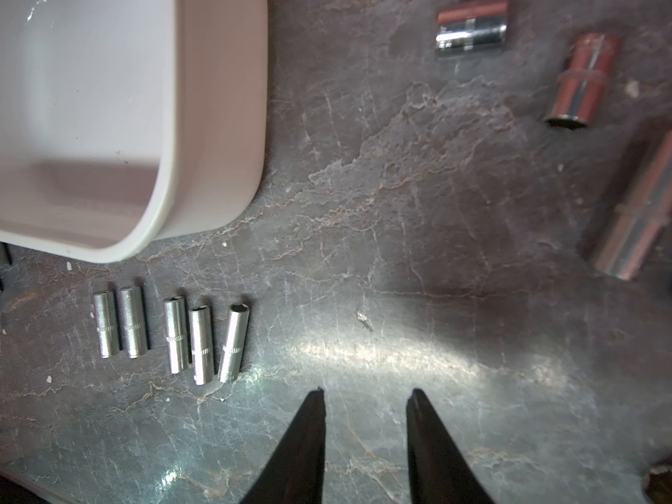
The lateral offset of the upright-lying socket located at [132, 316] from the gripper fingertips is 0.16 m left.
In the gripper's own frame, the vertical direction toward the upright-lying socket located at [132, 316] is down.
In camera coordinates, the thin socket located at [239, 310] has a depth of 0.17 m.
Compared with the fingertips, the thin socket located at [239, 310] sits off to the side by 0.07 m left.
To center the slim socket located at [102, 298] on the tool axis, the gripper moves 0.19 m left and 0.04 m down.
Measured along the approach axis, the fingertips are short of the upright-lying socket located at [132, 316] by 0.09 m.
